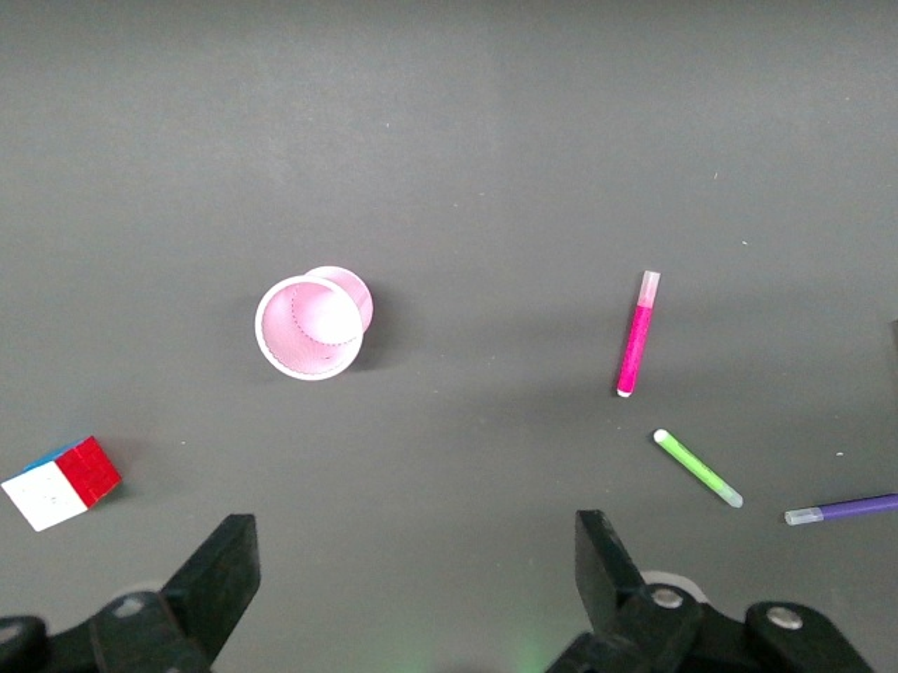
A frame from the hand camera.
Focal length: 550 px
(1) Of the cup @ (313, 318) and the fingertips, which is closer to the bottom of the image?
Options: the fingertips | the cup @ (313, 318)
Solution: the fingertips
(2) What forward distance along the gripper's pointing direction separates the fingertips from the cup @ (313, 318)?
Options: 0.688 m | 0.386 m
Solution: 0.386 m
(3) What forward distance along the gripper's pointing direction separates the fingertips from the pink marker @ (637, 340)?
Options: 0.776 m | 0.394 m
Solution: 0.394 m
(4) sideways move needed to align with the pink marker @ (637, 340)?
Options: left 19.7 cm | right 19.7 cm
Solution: right 19.7 cm
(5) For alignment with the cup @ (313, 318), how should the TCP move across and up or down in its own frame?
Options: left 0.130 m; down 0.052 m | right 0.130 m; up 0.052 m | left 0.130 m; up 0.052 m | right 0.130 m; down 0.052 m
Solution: left 0.130 m; up 0.052 m
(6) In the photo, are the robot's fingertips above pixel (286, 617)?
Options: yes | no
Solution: yes
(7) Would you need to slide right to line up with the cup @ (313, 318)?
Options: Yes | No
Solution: No
